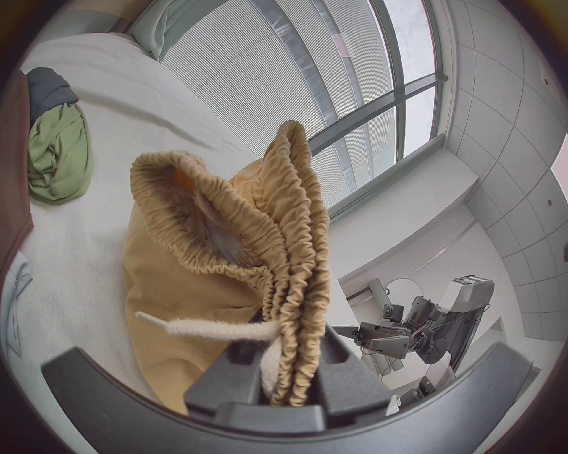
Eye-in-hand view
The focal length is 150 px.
measured distance point [378, 168] to point [333, 245] (cm)	124
point [302, 100] depth value (cm)	98
point [206, 145] camera distance (cm)	43
direct distance point [349, 152]–point [302, 100] (cm)	76
